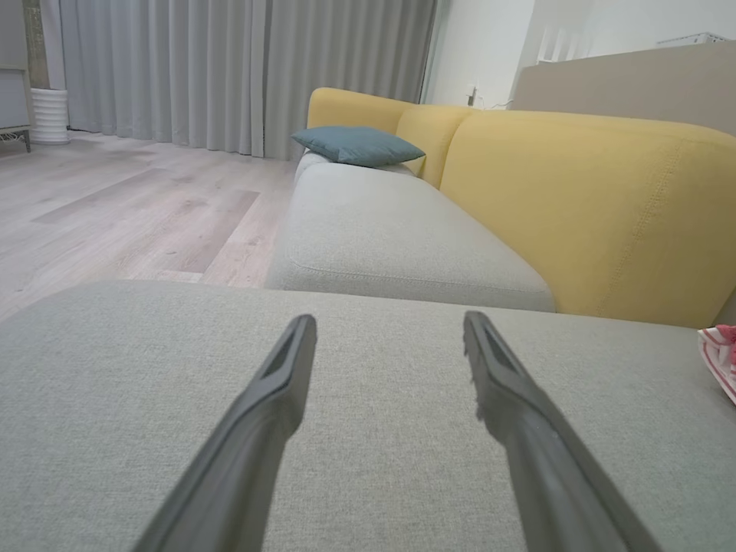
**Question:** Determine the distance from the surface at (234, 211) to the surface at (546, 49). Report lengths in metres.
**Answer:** 1.66 metres

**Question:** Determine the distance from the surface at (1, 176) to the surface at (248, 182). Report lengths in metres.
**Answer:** 1.24 metres

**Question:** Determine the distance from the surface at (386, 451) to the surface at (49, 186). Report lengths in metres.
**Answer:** 2.30 metres

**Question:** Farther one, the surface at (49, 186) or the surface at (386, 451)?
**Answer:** The surface at (49, 186)

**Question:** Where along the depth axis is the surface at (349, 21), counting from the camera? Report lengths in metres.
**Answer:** 3.28 metres

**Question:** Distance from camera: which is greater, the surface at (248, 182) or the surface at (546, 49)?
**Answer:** The surface at (248, 182)

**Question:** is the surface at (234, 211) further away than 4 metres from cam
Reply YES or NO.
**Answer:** NO

